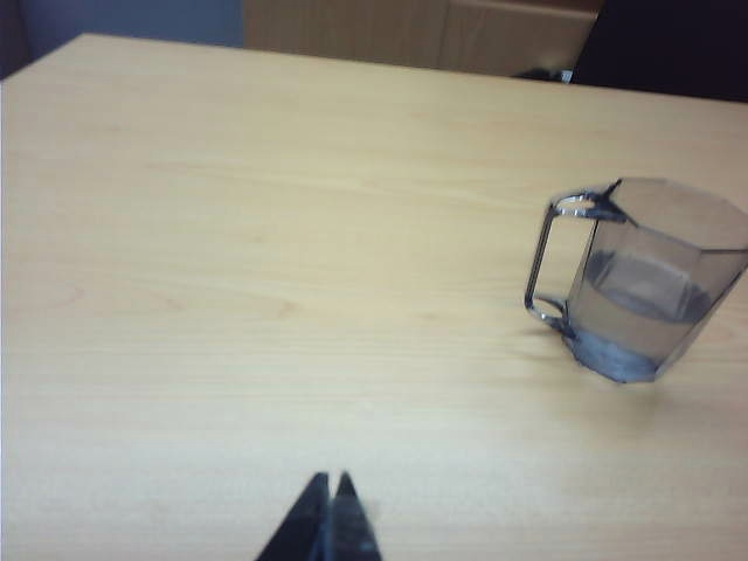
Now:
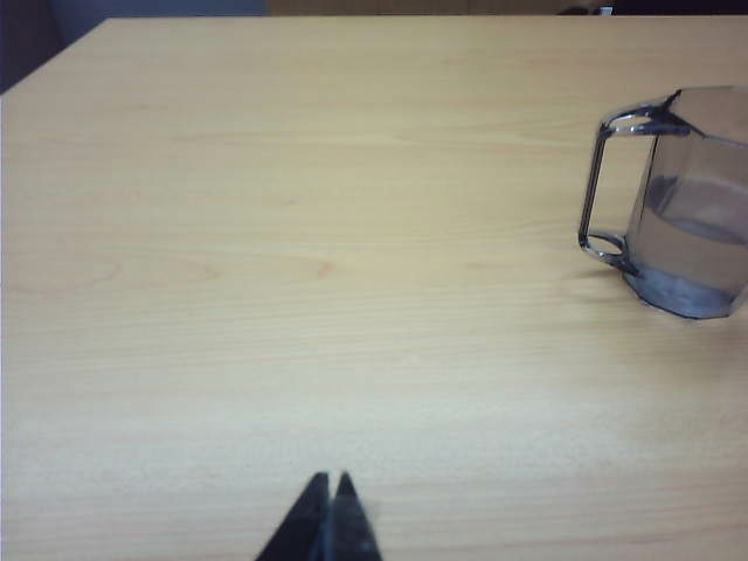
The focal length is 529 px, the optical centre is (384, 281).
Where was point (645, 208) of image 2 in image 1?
[584, 280]
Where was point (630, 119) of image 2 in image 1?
[575, 203]
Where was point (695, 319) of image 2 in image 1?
[624, 383]
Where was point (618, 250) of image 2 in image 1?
[559, 314]
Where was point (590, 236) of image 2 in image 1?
[535, 299]
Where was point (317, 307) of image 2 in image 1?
[277, 347]
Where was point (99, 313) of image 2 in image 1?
[58, 338]
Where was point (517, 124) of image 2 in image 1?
[477, 182]
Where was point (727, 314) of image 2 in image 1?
[652, 381]
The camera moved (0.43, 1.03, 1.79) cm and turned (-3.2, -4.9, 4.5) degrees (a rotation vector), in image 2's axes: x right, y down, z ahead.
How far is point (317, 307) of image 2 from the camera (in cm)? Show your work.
Same point in image 1: (277, 347)
Lens distortion: small
Without the rotation = (277, 347) rotated by (3.2, 4.9, -4.5) degrees = (328, 323)
Shift in y = 323 - 307 = 16 px
Pixels from centre = 323 - 281 = 42 px
Depth = (focal length · move down - pixels from centre · move ahead) / shift = (529 · 1.03 - 42 · 1.79) / 16 = (544.87 - 75.18) / 16 = 469.69 / 16 = 29.4 cm
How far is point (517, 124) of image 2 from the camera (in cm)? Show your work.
Same point in image 1: (477, 182)
Lens distortion: small
Without the rotation = (477, 182) rotated by (3.2, 4.9, -4.5) degrees = (516, 140)
Shift in y = 140 - 124 = 16 px
Pixels from centre = 140 - 281 = -141 px
Depth = (focal length · move down - pixels from centre · move ahead) / shift = (529 · 1.03 - (-141) · 1.79) / 16 = (544.87 - (-252.39)) / 16 = 797.26 / 16 = 49.8 cm
